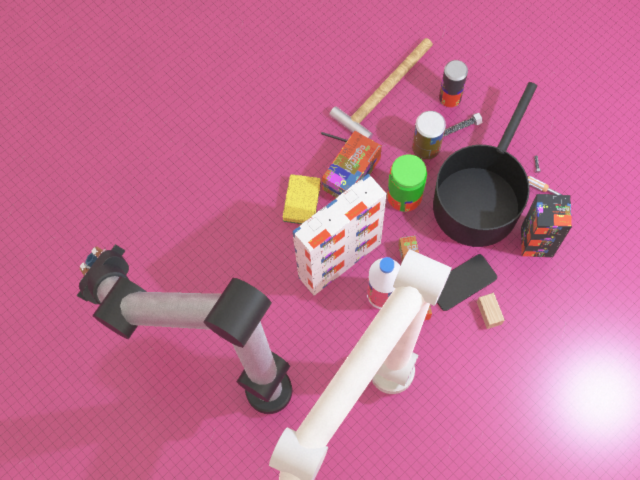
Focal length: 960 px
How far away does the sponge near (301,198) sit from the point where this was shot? 2.17 meters
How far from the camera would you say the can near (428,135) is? 2.11 meters
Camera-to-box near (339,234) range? 1.89 meters
